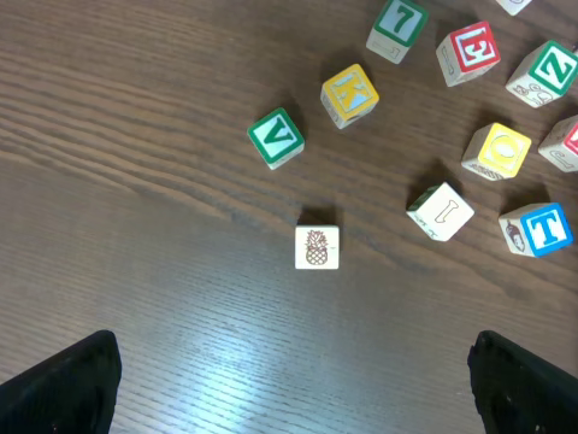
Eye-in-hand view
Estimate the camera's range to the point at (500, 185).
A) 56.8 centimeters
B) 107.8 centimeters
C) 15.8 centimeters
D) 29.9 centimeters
D) 29.9 centimeters

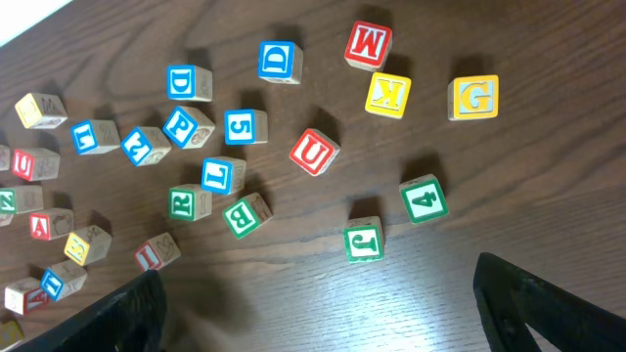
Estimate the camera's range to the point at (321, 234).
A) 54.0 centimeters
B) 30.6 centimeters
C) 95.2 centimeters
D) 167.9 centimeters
B) 30.6 centimeters

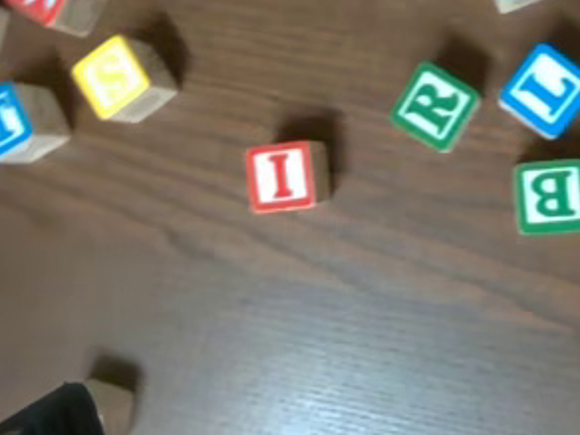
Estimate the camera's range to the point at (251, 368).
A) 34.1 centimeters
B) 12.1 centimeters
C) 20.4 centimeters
A) 34.1 centimeters

